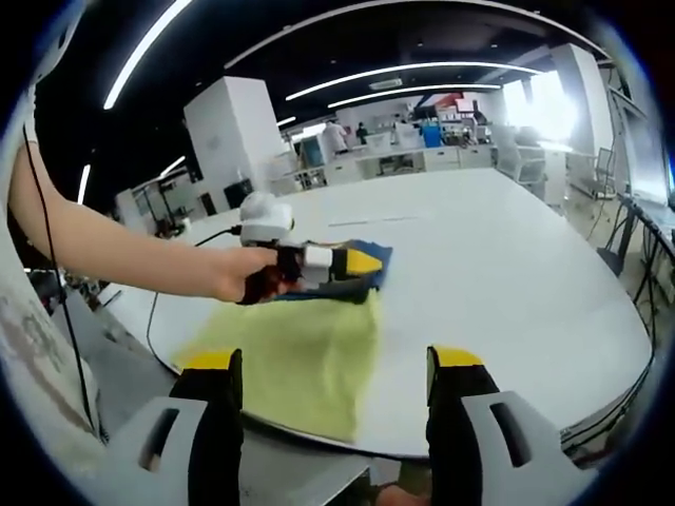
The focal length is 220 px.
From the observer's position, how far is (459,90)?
553.1 centimetres

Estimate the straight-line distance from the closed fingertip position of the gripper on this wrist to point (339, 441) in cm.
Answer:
14.7

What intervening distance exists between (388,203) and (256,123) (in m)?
3.10

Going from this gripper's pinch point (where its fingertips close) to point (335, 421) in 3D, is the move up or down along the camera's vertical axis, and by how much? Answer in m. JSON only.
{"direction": "down", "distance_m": 0.127}

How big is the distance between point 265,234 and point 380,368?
0.22 metres

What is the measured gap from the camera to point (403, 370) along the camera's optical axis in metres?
0.23

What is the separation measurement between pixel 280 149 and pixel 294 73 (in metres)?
1.85

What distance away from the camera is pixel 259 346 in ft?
1.07

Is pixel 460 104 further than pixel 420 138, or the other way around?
pixel 460 104

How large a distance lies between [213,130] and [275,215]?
343.7 centimetres

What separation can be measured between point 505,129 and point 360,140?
5.86 m

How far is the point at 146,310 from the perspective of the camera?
0.53m

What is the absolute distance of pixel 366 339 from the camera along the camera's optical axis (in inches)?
11.41

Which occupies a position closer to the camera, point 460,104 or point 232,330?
point 232,330

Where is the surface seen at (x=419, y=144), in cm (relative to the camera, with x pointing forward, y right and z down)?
(221.3, 99.0, -125.3)

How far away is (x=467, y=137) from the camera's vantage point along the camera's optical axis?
84.64 inches

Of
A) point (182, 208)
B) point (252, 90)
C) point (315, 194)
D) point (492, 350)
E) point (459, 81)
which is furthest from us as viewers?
point (182, 208)

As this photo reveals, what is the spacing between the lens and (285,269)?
0.887 feet

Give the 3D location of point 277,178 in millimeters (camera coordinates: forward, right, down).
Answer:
(2855, -746, -1023)

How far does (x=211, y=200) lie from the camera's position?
10.916ft

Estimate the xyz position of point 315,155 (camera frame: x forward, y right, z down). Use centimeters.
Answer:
(249.3, -20.4, -118.0)

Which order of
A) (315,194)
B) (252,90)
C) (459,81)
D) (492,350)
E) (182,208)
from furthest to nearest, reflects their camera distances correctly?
(182,208) > (459,81) > (252,90) > (315,194) > (492,350)

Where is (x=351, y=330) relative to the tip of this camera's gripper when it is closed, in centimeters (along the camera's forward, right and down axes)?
(18.6, 1.6, 5.7)

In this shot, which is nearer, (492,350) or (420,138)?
(492,350)

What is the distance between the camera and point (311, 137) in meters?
2.37

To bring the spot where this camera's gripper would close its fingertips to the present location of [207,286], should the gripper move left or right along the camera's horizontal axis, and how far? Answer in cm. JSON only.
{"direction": "left", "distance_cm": 15.3}

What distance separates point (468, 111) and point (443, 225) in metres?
5.13
